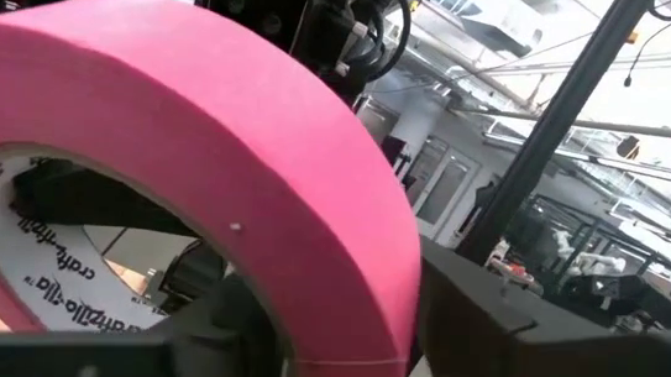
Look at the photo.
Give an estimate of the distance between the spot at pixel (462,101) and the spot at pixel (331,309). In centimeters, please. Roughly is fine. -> 549 cm
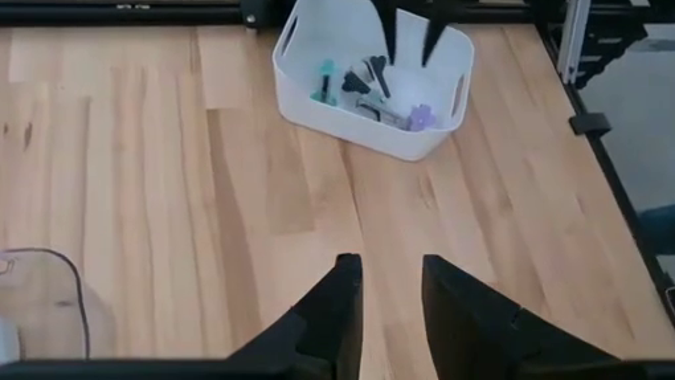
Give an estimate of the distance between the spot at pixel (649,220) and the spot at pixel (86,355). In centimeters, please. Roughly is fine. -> 119 cm
